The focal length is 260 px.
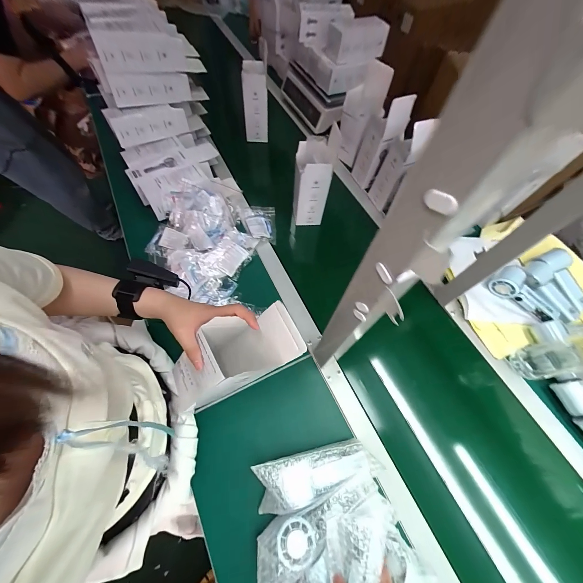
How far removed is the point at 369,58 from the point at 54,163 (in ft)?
4.440

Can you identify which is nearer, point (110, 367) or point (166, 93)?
point (110, 367)

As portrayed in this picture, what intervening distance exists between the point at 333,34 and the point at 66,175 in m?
1.320

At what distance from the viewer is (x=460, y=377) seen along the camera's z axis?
72.8cm

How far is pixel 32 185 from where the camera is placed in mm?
1049

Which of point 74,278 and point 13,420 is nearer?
point 13,420

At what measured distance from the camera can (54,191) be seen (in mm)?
1162

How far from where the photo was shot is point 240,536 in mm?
438

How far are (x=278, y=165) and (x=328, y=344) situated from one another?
97.9 centimetres

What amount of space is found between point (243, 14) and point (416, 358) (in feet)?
5.858

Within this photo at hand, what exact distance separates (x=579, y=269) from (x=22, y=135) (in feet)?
5.890

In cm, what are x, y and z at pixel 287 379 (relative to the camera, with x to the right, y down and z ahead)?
(-1.0, 18.9, 55.2)

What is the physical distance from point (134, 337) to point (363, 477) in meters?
0.452

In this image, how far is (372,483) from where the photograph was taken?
39.9 cm

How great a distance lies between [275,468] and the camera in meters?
0.408

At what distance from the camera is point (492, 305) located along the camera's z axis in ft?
2.103

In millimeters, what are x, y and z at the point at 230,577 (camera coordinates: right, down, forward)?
(-97, 453, 405)

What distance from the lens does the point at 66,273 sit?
337 millimetres

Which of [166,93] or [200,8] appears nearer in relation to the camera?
[166,93]

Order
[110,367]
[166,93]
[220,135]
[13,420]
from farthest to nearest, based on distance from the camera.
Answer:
[220,135]
[166,93]
[110,367]
[13,420]

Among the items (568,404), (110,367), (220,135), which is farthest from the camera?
(220,135)

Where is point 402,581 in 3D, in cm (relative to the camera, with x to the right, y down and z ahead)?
(15.3, 39.9, 35.2)

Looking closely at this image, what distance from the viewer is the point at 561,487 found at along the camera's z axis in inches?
22.75
